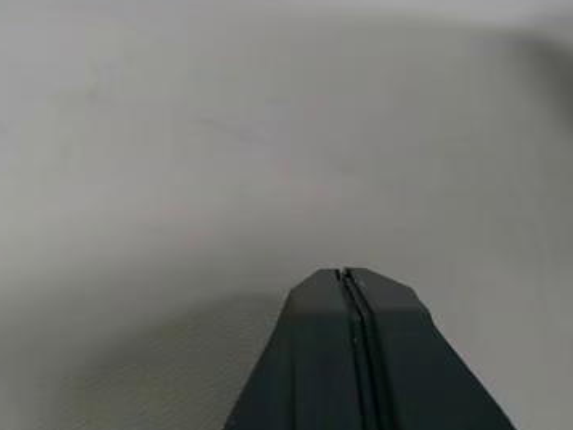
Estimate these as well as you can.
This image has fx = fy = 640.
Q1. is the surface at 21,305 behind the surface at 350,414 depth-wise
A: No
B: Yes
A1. B

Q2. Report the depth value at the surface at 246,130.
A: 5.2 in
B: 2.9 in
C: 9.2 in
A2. A

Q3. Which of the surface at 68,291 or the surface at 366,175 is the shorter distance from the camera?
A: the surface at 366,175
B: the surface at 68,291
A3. B

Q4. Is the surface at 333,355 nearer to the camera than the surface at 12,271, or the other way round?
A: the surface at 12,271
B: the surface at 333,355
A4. B

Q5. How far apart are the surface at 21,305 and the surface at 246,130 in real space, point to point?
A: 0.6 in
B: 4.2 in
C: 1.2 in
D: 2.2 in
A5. D

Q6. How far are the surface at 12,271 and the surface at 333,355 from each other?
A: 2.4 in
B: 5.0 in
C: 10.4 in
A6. A

